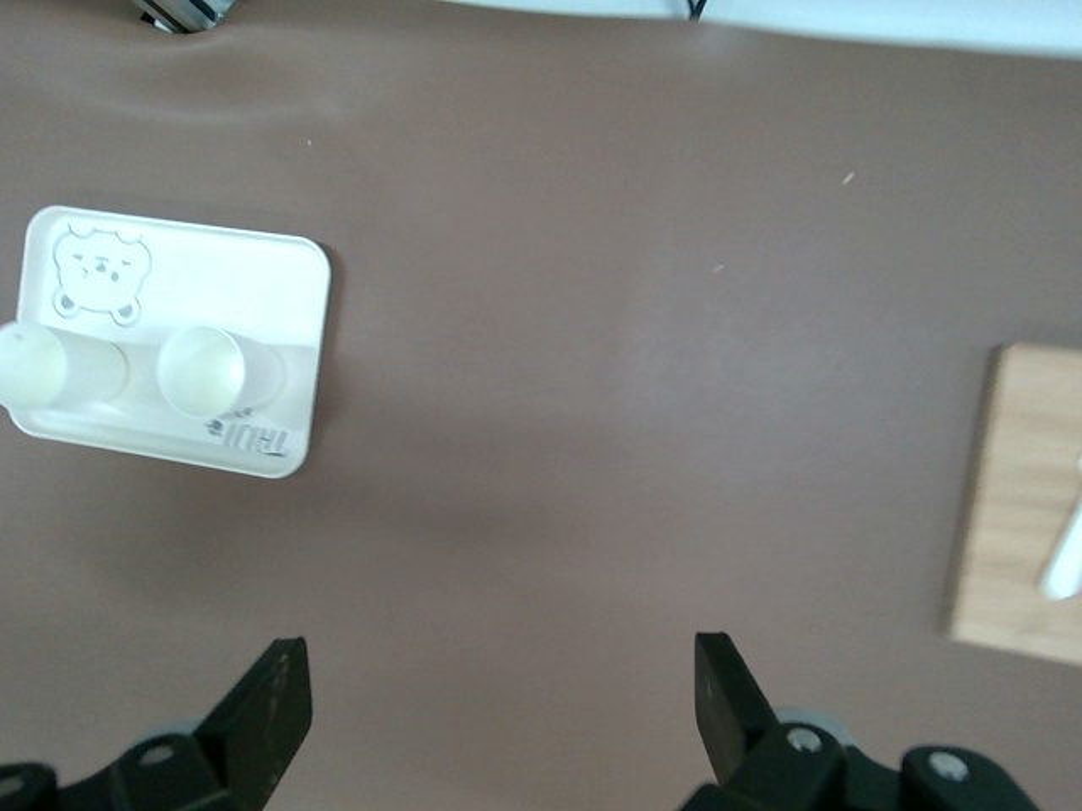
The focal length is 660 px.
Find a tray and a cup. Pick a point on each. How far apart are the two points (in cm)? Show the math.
Tray: at (159, 277), depth ≈ 61.0 cm
Cup: at (215, 372), depth ≈ 54.6 cm
Offset in the image plane ≈ 12.6 cm
Depth offset = 61.0 − 54.6 = 6.4 cm
Straight-line distance = √(offset in the image plane² + depth offset²) = √(12.6² + 6.4²) = 14.1 cm
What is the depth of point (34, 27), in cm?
62.2
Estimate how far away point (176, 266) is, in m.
0.608
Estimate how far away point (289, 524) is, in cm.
60.1
